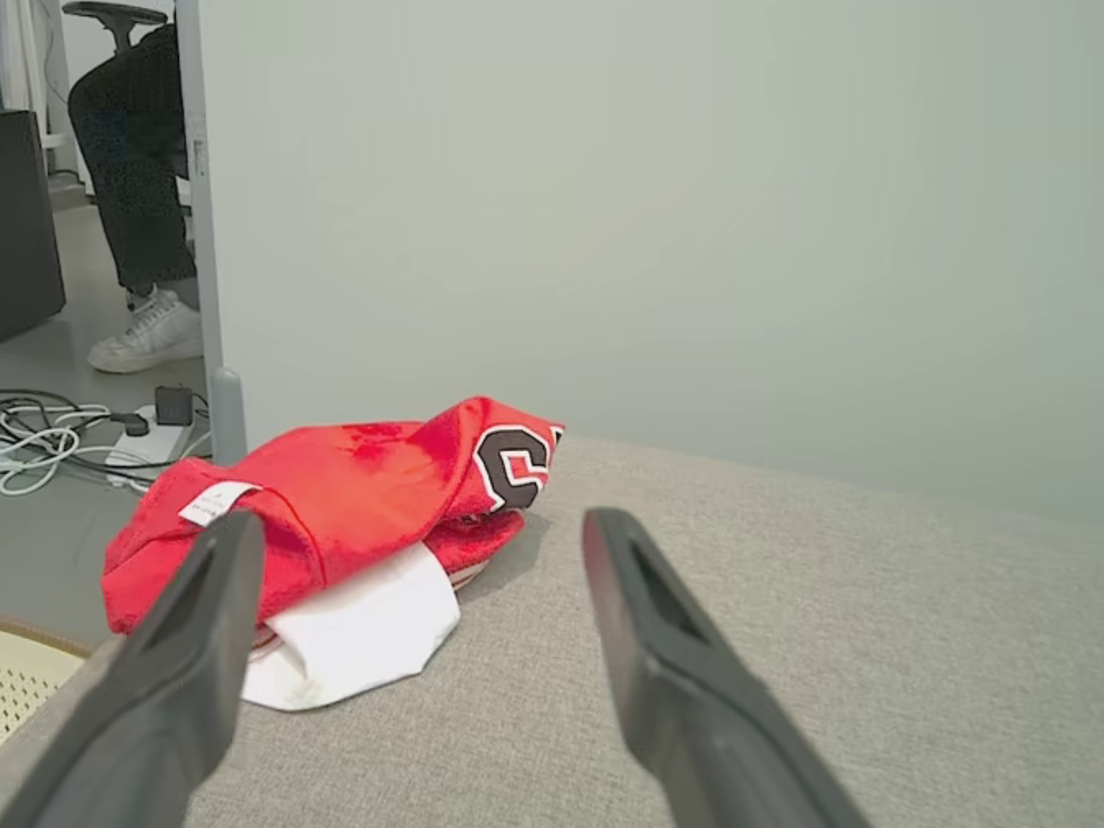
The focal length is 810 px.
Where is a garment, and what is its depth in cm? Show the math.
Position in the image: (124, 96)
Endpoints: (121, 54), (141, 293)
Size in pixels = sqrt((141 - 121)^2 + (293 - 54)^2) = 240 px
True size ≈ 44.2 cm
Depth = focal length * true size / size in pixels = 810 * 44.2 / 240 = 149.2 cm
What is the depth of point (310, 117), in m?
0.836
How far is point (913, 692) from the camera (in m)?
0.329
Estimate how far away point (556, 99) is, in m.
0.752
